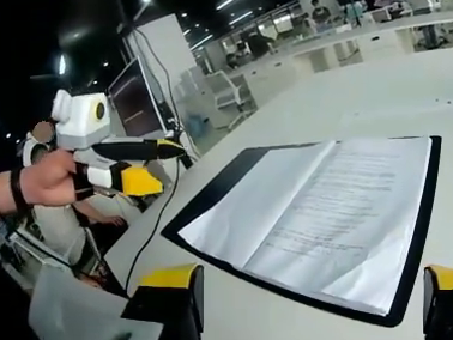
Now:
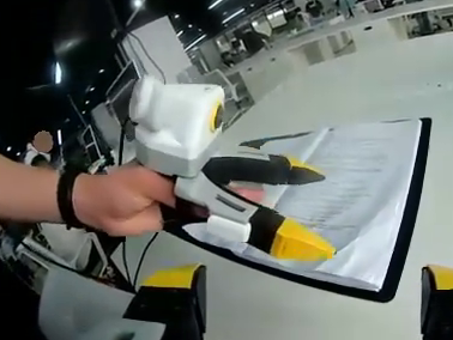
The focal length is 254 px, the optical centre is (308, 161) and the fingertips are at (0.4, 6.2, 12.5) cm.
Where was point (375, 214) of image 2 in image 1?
[383, 236]
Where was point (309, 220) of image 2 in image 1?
[315, 238]
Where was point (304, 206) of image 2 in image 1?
[310, 222]
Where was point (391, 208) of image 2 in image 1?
[400, 230]
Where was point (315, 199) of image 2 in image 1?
[321, 215]
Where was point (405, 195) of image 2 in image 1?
[415, 216]
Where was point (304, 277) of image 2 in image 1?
[309, 297]
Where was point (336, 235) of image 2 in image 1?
[342, 255]
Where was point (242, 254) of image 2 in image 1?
[243, 268]
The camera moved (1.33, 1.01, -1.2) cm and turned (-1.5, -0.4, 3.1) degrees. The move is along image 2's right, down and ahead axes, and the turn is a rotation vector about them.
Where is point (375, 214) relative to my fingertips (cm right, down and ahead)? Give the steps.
Same point in image 1: (383, 236)
Lens distortion: too large to triangulate
Depth by eye ≈ 27.0 cm
Right of the camera ≈ 7.5 cm
Down from the camera ≈ 6.0 cm
From the fingertips = (right, down, depth) − fingertips = (7.5, 6.0, 27.0) − (0.4, 6.2, 12.5) = (7.1, -0.2, 14.5) cm
Between the fingers? no
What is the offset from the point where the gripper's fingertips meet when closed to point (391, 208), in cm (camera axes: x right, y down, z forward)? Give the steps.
Same point in image 1: (400, 230)
Lens distortion: too large to triangulate
Depth by eye ≈ 26.8 cm
Right of the camera ≈ 9.2 cm
Down from the camera ≈ 5.3 cm
From the fingertips = (right, down, depth) − fingertips = (9.2, 5.3, 26.8) − (0.4, 6.2, 12.5) = (8.8, -0.9, 14.3) cm
Between the fingers? no
